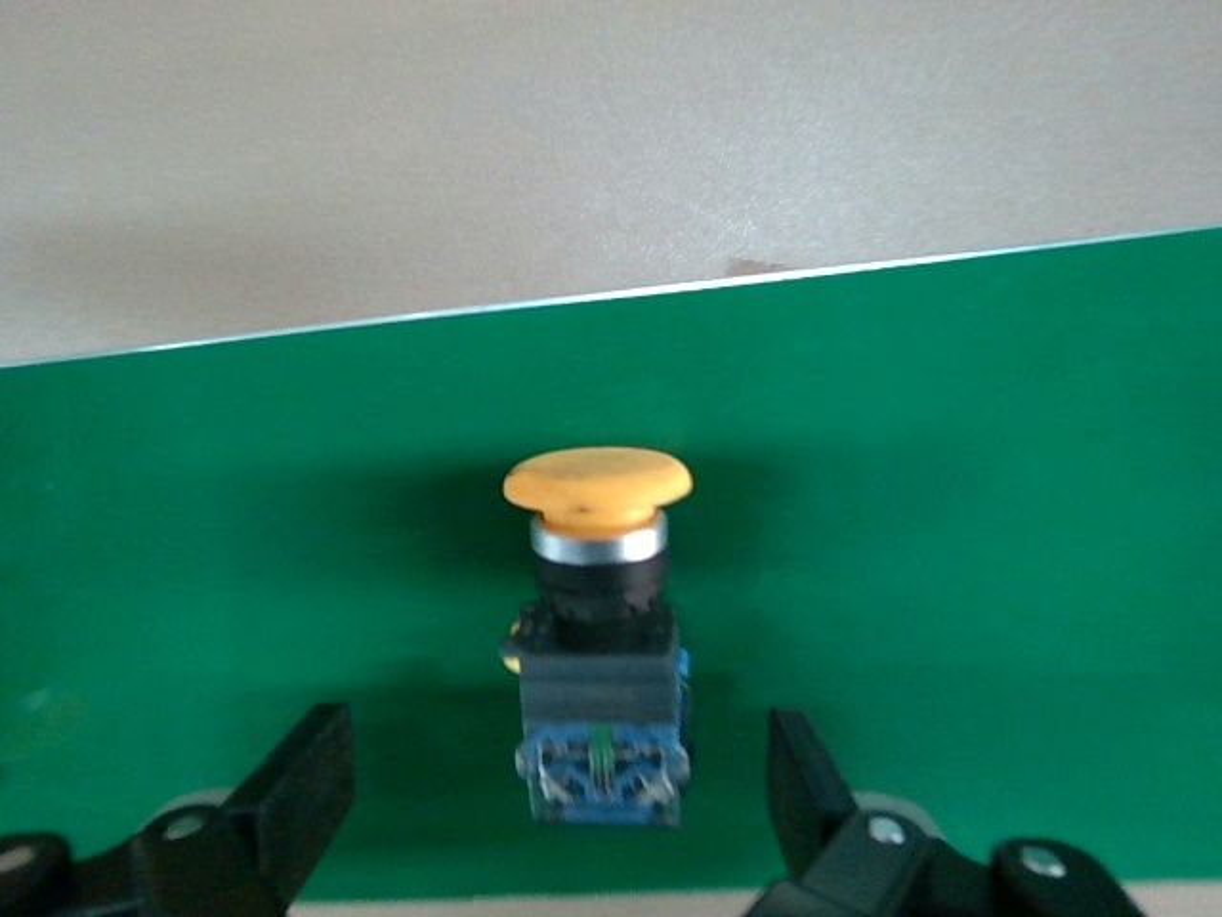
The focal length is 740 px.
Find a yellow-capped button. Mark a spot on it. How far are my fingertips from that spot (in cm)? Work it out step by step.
Where the fingertips would meet: pixel (567, 730), depth ≈ 16.4 cm
Yellow-capped button: pixel (596, 491), depth ≈ 14.8 cm
Forward = object depth − fingertip depth = 14.8 − 16.4 = -1.6 cm
Right of the fingertips ≈ 0.7 cm
Down from the fingertips ≈ -5.4 cm
Total distance = √(forward² + right² + down²) = √((-1.6)² + 0.7² + (-5.4)²) = 5.7 cm
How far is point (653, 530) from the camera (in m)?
0.151
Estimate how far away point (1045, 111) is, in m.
0.215
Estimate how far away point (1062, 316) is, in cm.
15.7
